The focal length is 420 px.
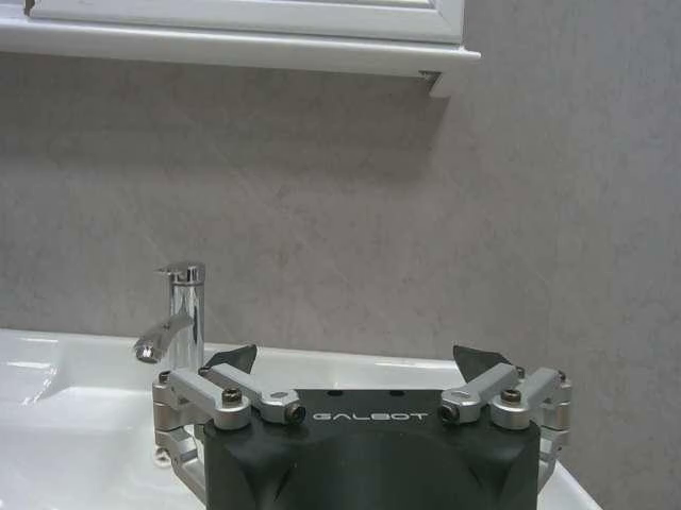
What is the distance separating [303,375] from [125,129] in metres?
0.418

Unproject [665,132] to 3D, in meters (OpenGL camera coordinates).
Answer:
(0.447, 0.170, -0.556)

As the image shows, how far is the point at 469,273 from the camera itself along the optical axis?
576 millimetres

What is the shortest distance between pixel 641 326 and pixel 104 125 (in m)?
0.795

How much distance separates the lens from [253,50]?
1.498 feet

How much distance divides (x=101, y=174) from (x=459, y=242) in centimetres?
50.4

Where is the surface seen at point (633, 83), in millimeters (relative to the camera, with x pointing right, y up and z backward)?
(401, 234, -553)

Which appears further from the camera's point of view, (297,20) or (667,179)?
(667,179)

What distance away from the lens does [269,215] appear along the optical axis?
1.885ft

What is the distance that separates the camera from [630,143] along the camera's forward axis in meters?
0.558

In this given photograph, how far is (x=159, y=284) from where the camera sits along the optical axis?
58.5 cm

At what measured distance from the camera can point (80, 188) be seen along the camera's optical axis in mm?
576

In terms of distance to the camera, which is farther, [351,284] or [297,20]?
[351,284]

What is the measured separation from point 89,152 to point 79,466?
15.78 inches

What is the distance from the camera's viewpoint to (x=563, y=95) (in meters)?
0.556

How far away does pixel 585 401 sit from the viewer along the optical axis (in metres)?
0.584
